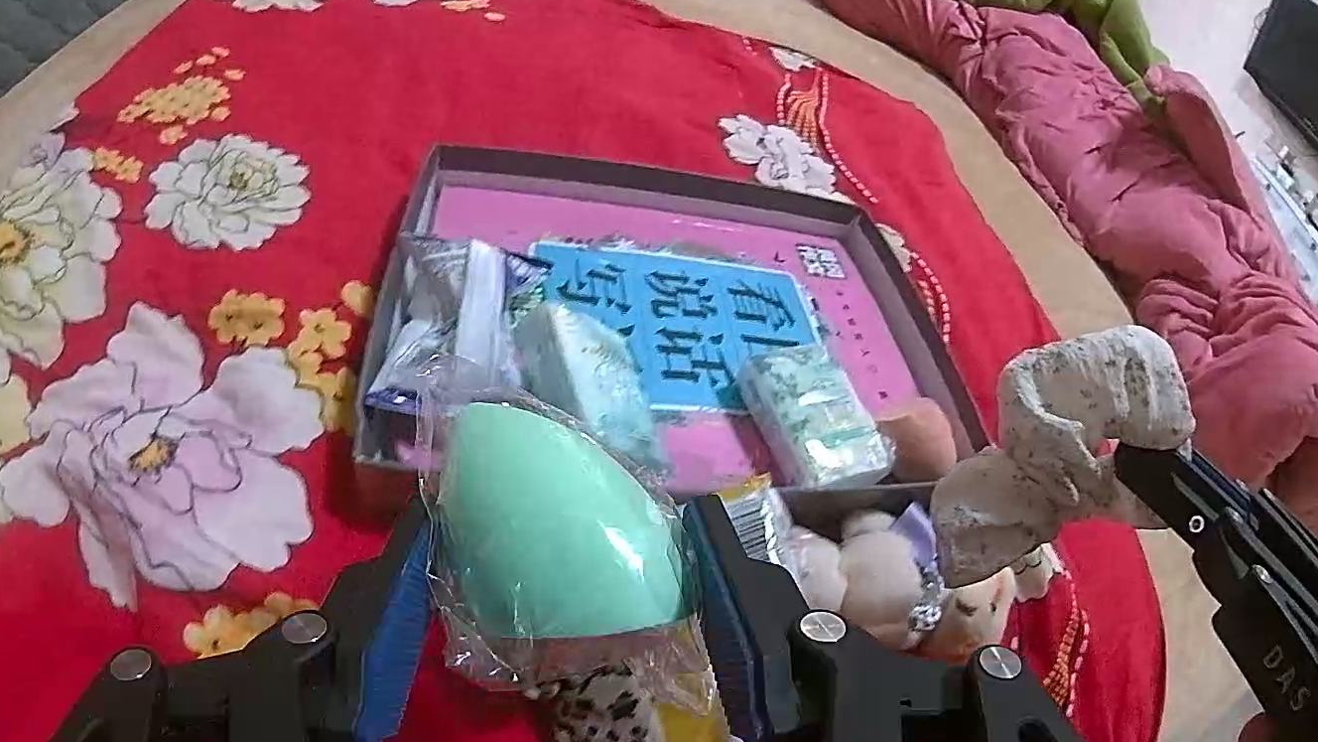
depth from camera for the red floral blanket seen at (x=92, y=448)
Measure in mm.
192
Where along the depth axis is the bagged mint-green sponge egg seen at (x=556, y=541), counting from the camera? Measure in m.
0.097
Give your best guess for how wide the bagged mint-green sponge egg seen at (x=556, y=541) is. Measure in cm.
3.9
